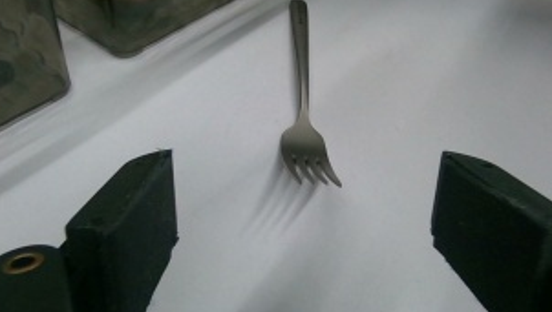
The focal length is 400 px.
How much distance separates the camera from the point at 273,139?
0.203 metres

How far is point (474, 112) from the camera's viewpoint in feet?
0.820

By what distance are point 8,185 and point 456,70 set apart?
27.3 cm

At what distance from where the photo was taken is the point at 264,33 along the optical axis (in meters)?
0.265

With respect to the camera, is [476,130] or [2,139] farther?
[476,130]

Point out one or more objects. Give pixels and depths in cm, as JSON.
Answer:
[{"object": "fork", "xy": [304, 128], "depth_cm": 20.9}]

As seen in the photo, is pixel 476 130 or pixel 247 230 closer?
pixel 247 230

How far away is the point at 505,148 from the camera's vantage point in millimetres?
233

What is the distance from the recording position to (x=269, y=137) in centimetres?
20.4

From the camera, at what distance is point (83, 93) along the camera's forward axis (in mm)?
200

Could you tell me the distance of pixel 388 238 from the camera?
177 mm

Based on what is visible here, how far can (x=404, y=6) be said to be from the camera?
327mm

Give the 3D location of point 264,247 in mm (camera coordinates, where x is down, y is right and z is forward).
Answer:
(37, -5, 163)

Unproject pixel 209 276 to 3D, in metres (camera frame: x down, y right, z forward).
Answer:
(0.046, -0.025, 0.151)

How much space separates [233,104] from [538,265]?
0.551 feet

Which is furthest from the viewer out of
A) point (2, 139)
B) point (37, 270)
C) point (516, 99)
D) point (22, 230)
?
point (516, 99)

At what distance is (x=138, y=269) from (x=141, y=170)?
0.071 ft

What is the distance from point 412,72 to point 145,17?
17.2cm
